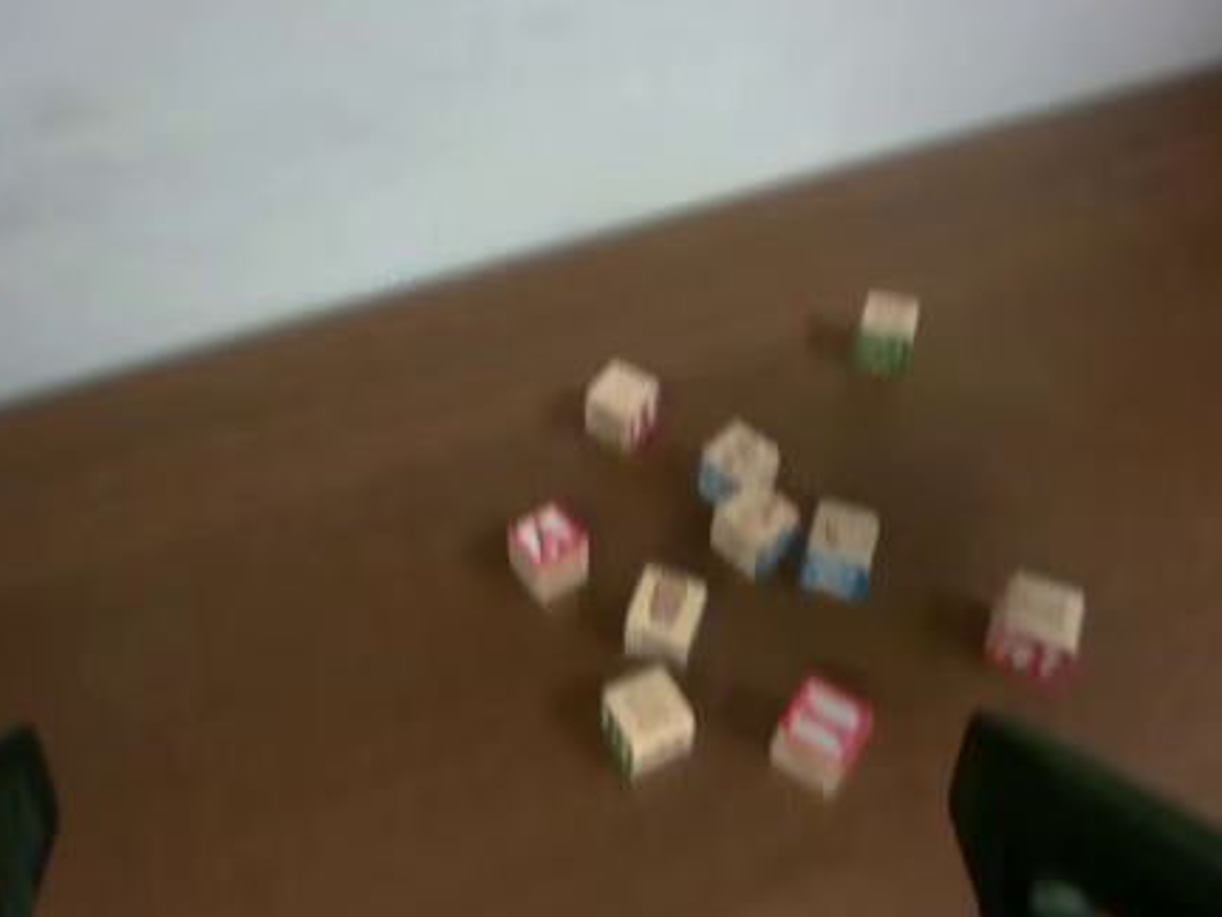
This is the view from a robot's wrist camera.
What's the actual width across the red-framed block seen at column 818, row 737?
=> 0.032 meters
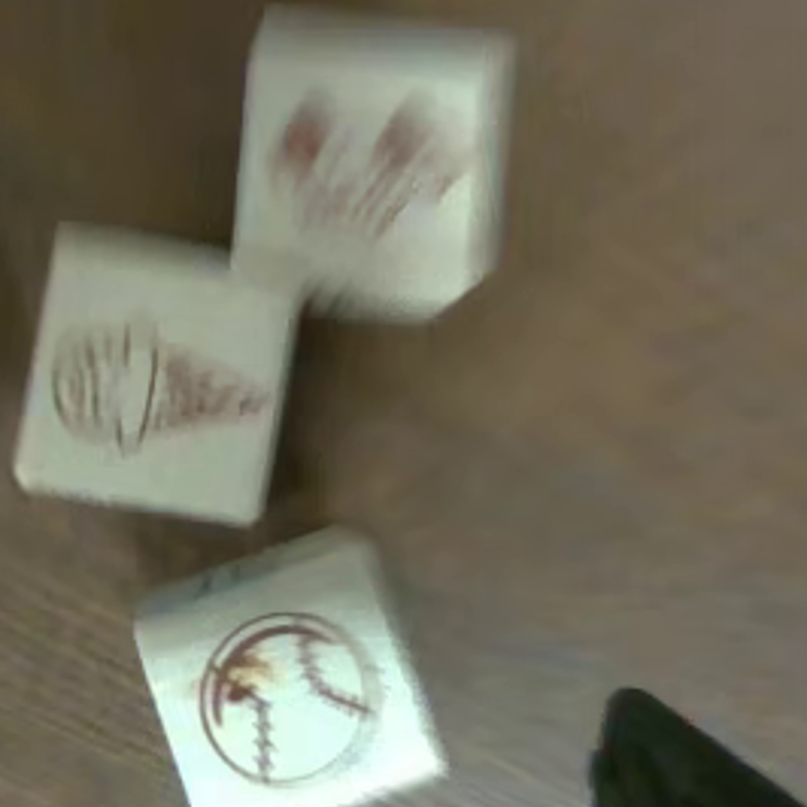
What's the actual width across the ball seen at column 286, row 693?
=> 0.021 meters
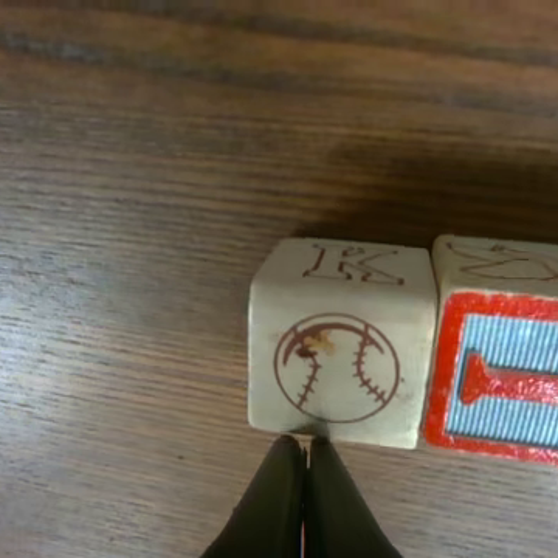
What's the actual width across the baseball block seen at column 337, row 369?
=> 0.030 meters
